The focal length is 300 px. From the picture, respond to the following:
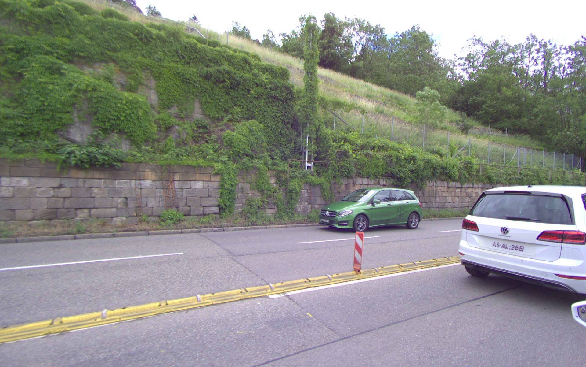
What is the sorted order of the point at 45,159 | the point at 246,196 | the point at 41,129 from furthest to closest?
the point at 246,196 → the point at 41,129 → the point at 45,159

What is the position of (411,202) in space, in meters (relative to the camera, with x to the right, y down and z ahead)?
(4.61, 0.62, 11.88)

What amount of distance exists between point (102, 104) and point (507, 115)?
48274 millimetres

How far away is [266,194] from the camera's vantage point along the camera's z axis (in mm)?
12302

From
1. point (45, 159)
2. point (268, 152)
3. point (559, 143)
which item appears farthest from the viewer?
point (559, 143)

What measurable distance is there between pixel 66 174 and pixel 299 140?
340 inches

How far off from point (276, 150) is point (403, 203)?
594 cm

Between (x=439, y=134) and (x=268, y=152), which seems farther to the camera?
(x=439, y=134)

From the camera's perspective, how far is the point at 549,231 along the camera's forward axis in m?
3.49

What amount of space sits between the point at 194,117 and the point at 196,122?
1.11 ft

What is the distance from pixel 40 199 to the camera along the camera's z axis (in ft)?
27.6

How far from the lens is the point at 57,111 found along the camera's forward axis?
30.4 feet

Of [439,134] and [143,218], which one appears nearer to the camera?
[143,218]

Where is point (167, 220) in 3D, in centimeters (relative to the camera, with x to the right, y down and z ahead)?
(-418, 108, 983)

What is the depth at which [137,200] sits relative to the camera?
9.68 meters

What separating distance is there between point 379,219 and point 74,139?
10.5 meters

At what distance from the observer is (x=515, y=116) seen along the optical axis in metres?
39.6

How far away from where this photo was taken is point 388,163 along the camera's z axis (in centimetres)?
1531

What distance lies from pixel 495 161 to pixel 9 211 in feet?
91.0

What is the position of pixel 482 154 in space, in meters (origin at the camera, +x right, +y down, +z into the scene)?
(15.72, -2.53, 25.24)

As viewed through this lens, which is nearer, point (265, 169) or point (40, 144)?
point (40, 144)

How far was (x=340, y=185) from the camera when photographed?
13623mm

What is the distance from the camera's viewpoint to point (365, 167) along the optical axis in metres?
14.5
